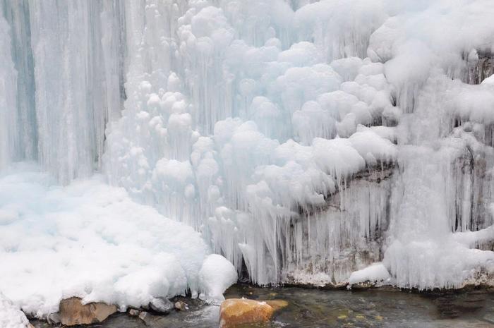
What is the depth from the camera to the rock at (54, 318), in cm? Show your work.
Opposite edges: (47, 319), (60, 319)
Real size across the line of sight ≈ 13.5 cm
Size in the image = 60 − 47 = 13 px
Focal length ≈ 480 px
Distance = focal length × real size ÷ size in the image = 480 × 13.5 ÷ 13 = 498.5 cm
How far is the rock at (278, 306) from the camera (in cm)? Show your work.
Opposite edges: (267, 304), (288, 302)
Real size across the line of sight ≈ 22.0 cm
Size in the image = √((288 − 267)² + (304 − 302)²) = 21 px
Distance = focal length × real size ÷ size in the image = 480 × 22.0 ÷ 21 = 502.9 cm
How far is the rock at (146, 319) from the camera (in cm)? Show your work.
Opposite edges: (139, 313), (152, 325)
Real size across the line of sight ≈ 18.1 cm
Size in the image = √((152 − 139)² + (325 − 313)²) = 18 px
Distance = focal length × real size ÷ size in the image = 480 × 18.1 ÷ 18 = 482.7 cm
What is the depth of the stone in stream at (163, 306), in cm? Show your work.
Opposite edges: (149, 303), (174, 307)
Real size across the line of sight ≈ 27.1 cm
Size in the image = √((174 − 149)² + (307 − 303)²) = 25 px
Distance = focal length × real size ÷ size in the image = 480 × 27.1 ÷ 25 = 520.3 cm
